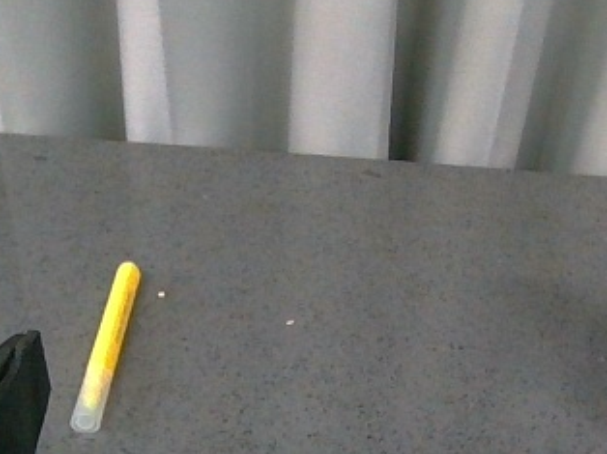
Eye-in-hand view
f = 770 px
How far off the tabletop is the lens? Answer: It's 316 mm up.
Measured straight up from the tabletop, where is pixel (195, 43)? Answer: Its height is 99 mm.
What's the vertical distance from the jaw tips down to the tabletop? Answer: I'd estimate 245 mm.
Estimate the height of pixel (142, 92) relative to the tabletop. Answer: Its height is 51 mm.
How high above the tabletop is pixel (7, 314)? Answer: Its height is 0 mm.
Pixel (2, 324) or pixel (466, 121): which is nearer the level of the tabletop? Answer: It's pixel (2, 324).
